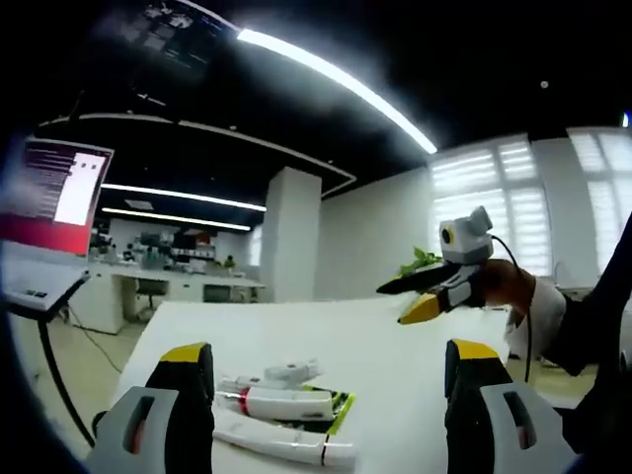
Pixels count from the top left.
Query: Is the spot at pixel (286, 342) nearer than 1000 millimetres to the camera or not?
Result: Yes.
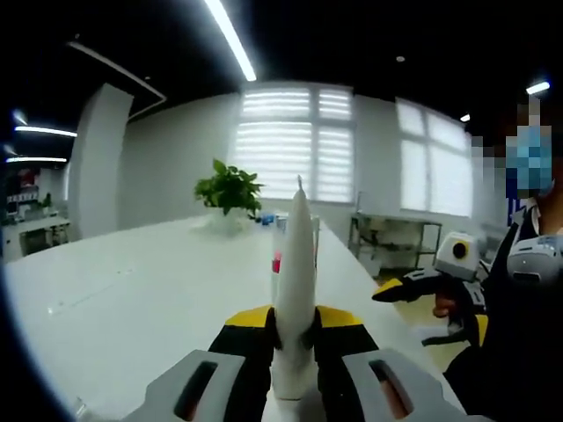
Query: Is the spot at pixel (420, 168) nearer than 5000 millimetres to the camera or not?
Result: Yes.
